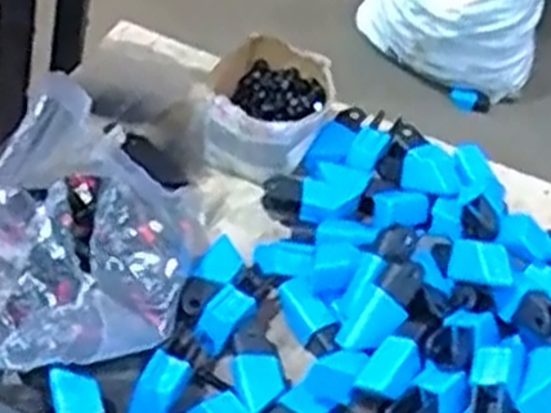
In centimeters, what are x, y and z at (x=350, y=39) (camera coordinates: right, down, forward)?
(15.6, -34.7, 204.8)

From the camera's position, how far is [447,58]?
2.204 m

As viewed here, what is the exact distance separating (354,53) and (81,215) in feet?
4.363

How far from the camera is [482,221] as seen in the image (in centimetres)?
84.1

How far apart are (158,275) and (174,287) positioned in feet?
0.052

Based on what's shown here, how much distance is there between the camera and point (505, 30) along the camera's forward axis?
2.142 meters

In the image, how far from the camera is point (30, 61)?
3.210 ft

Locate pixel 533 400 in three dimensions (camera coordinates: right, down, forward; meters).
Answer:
(0.187, 0.141, 0.711)

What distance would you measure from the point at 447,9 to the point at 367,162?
1.248 meters

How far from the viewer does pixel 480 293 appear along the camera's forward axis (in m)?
0.776

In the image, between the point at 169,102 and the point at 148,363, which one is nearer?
the point at 148,363

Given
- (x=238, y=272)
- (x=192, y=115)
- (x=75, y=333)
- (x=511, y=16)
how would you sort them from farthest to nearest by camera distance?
(x=511, y=16) > (x=192, y=115) > (x=238, y=272) > (x=75, y=333)

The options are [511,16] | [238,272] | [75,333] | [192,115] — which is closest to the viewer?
[75,333]

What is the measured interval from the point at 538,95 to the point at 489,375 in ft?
5.732

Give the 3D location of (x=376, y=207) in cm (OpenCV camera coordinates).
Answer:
(8.8, 0.1, 86.1)

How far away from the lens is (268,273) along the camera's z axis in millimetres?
830

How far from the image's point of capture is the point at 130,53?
1.026 m

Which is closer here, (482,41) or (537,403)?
(537,403)

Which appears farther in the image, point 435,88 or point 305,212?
point 435,88

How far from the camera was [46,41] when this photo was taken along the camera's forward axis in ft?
3.184

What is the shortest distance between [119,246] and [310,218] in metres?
0.185

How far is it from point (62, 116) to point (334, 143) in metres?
0.256

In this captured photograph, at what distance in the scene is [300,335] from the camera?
0.799 m
